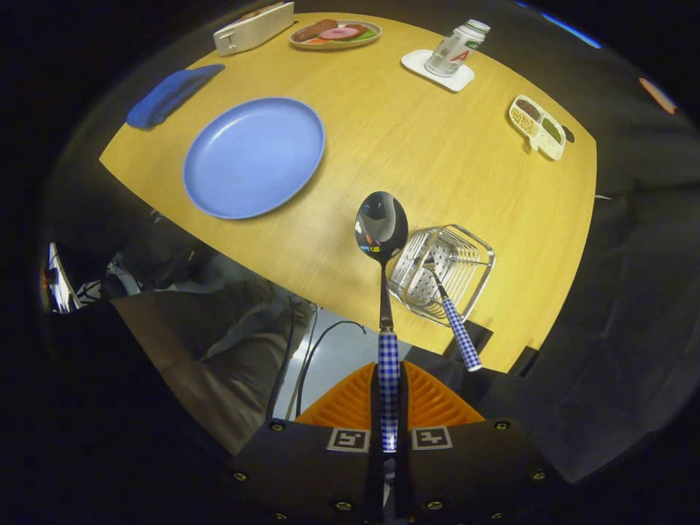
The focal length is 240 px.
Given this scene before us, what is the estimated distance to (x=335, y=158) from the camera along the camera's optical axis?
308 millimetres

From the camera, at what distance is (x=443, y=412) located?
76 millimetres

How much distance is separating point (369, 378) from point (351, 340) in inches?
43.77

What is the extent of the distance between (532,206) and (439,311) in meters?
0.28

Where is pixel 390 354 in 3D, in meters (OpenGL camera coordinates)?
(0.022, -0.063, -0.130)

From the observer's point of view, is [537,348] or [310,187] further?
[537,348]

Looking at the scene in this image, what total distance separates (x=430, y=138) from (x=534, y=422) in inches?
32.25

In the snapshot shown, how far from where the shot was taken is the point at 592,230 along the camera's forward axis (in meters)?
0.40

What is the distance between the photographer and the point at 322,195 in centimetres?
31.4

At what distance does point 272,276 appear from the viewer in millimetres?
323

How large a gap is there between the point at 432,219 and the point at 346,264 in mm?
143

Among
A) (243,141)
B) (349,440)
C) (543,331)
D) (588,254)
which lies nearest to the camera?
(349,440)

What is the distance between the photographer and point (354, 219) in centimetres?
31.9

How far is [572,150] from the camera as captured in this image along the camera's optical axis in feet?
1.01

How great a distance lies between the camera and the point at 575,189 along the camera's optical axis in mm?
318

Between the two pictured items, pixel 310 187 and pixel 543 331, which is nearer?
pixel 310 187

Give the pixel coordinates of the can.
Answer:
(456,48)

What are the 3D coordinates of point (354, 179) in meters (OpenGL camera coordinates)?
(0.002, 0.132, -0.313)
